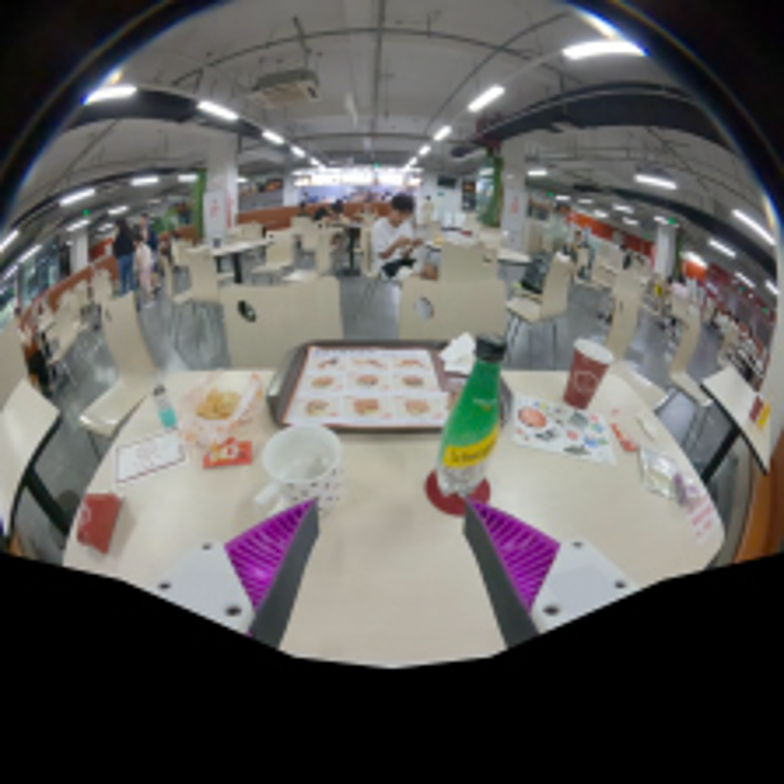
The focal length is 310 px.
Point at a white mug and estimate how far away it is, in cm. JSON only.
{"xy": [306, 460], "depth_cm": 36.9}
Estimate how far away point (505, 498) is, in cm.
37.2
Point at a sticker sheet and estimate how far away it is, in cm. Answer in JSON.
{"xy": [561, 432], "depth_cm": 48.2}
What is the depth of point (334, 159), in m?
5.584
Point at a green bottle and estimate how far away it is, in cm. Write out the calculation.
Location: (474, 421)
Endpoints: (451, 408), (498, 424)
Size in the image = sqrt((498 - 451)**2 + (424 - 408)**2) = 50 px
Physical size ~ 4.5 cm
Depth = focal length * physical size / size in the image = 310 * 4.5 / 50 = 27.9 cm
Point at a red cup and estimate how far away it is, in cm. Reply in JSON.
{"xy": [586, 372], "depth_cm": 49.2}
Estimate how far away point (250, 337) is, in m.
0.789
